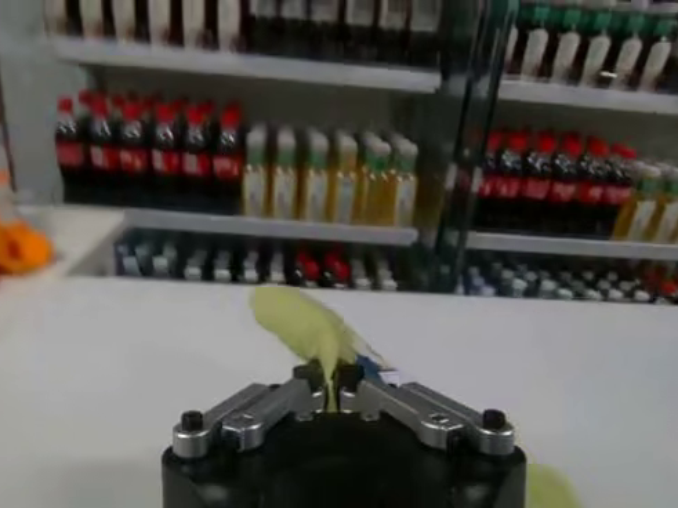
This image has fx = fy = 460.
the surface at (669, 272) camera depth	1424 mm
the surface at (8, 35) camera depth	860 mm
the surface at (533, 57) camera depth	1090 mm
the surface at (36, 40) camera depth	929 mm
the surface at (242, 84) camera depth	1273 mm
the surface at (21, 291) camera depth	510 mm
